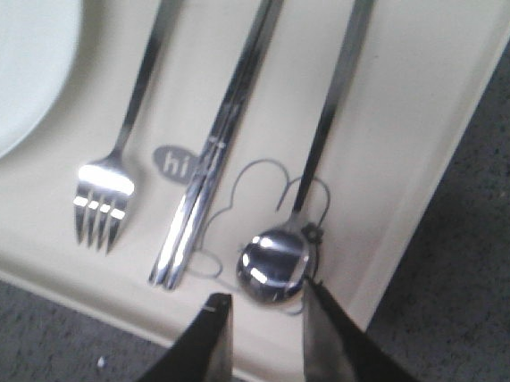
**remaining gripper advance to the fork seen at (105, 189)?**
9.2 cm.

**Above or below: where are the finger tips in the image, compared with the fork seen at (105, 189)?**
Below.

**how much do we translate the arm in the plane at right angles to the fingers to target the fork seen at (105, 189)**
Left by 7.5 cm and up by 0.6 cm.

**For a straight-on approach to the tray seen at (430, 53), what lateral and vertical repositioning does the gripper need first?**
Right by 7.6 cm and up by 6.4 cm.

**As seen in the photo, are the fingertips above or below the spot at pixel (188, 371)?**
Above.

